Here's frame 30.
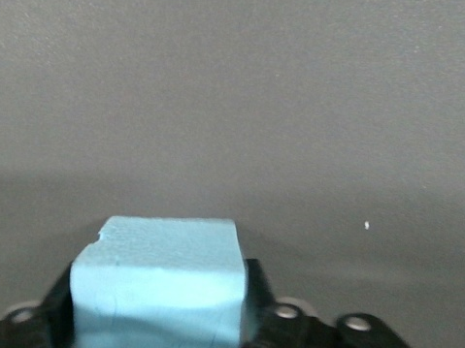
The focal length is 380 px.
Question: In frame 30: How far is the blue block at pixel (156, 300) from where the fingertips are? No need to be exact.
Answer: 40 mm away.

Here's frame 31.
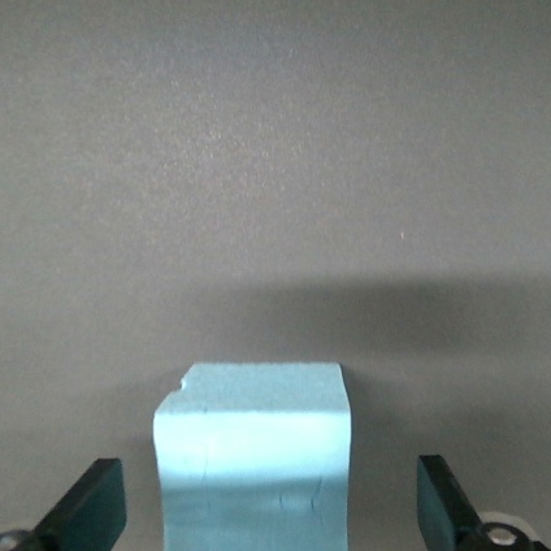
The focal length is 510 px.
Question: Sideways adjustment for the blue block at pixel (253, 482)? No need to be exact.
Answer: From here, 4 mm to the left.

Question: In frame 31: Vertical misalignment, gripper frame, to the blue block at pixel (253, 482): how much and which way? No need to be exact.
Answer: 12 mm up in the wrist view.

